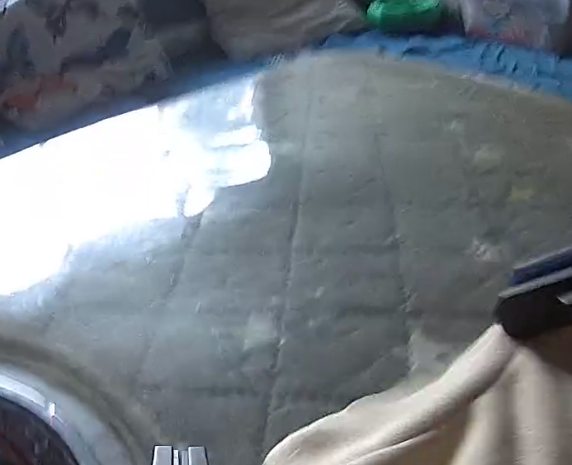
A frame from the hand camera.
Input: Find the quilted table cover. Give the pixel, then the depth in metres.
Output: (299,244), 0.32 metres
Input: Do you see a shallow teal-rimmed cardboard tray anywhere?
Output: no
